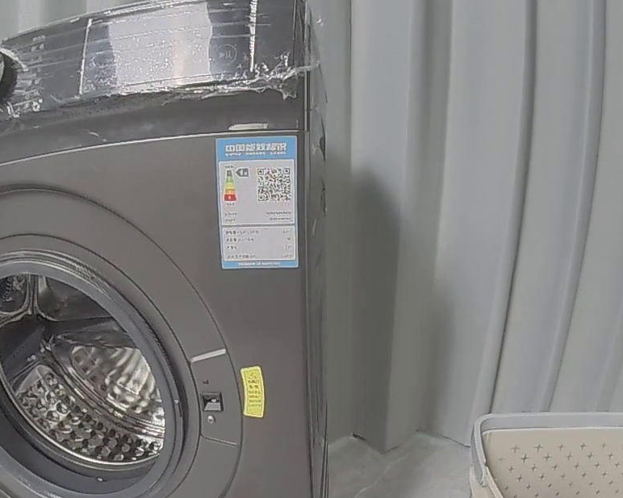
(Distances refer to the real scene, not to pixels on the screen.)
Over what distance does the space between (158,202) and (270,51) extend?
0.155m

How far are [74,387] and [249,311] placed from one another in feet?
1.737

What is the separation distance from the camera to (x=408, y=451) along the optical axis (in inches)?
39.34

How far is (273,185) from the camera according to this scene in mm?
355

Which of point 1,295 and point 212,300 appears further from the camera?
point 1,295

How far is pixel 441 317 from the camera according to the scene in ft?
3.286

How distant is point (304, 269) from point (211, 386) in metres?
0.152

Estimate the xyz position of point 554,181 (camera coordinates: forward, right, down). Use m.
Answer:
(0.891, 0.551, -0.180)

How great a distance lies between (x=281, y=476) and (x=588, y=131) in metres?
0.934

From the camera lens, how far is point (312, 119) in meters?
0.373

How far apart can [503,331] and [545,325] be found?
11.0 centimetres

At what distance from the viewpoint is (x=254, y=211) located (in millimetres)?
360

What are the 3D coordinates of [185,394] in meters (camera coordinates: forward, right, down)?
(0.402, -0.132, 0.143)

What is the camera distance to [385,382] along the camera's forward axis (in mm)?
960

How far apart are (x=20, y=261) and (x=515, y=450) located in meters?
0.697

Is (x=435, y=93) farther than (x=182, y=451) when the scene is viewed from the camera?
Yes

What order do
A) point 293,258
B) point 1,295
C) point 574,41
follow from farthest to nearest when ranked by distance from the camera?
point 574,41 > point 1,295 > point 293,258

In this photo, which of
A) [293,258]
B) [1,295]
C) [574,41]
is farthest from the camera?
[574,41]

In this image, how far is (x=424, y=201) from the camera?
0.920 meters

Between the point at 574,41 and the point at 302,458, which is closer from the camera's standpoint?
the point at 302,458

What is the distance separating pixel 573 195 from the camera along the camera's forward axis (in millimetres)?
861

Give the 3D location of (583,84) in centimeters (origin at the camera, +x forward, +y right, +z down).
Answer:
(81.9, 58.1, -39.6)

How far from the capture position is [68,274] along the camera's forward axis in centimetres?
38.5
